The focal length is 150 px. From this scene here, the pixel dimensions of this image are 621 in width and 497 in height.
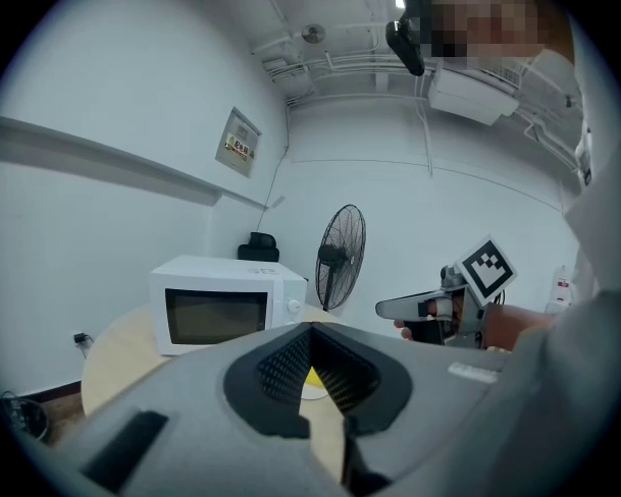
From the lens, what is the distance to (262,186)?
1648 mm

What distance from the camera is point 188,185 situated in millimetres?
974

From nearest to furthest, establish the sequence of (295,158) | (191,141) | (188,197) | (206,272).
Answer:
(206,272), (191,141), (188,197), (295,158)

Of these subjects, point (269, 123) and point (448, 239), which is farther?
point (269, 123)

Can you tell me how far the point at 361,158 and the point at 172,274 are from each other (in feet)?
6.26

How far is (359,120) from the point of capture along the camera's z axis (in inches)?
61.21

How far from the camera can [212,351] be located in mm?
61

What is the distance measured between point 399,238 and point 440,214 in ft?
1.73

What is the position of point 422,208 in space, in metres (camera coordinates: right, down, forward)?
(1.161, -0.417, 1.368)

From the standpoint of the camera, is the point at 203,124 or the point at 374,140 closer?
the point at 203,124

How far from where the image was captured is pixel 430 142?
130.4 centimetres

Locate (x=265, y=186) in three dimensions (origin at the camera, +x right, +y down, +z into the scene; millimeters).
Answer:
(-526, -729, 1696)

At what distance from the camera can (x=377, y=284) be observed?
149.8 cm

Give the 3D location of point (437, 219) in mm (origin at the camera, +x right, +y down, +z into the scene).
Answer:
(1316, -300, 1317)

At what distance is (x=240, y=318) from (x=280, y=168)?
1.93 m

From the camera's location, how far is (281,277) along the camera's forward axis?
0.46 metres

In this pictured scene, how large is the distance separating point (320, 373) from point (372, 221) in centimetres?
161.0

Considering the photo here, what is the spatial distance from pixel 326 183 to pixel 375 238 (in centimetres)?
82.1

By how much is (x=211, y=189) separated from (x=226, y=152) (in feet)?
1.19

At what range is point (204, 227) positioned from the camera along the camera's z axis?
3.913 ft

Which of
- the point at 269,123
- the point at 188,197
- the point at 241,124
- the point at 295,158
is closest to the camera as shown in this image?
the point at 188,197

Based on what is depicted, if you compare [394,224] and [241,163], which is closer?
[241,163]

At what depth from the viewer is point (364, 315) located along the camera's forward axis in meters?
1.54
